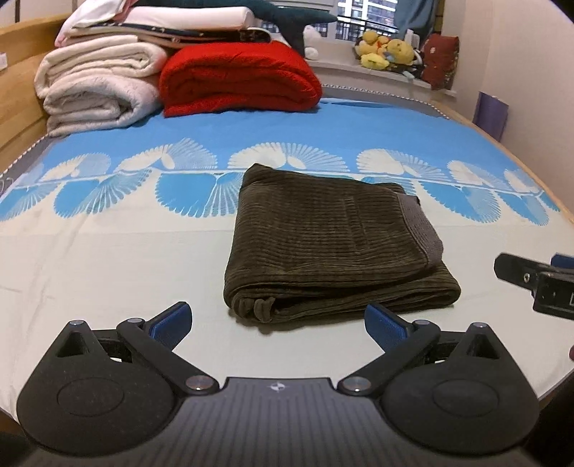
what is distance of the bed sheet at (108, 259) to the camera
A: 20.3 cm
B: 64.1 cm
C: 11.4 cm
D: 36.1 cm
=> D
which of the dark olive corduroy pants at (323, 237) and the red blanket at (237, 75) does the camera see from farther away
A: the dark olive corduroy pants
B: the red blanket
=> B
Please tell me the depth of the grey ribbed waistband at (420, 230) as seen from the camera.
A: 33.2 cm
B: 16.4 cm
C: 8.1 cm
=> A
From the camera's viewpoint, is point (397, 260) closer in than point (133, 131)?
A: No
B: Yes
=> B
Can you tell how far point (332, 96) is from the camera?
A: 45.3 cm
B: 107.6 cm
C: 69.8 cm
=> B
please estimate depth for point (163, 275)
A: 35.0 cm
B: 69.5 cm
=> A
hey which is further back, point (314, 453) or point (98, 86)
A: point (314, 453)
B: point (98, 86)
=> B
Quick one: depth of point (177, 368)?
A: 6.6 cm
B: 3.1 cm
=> A
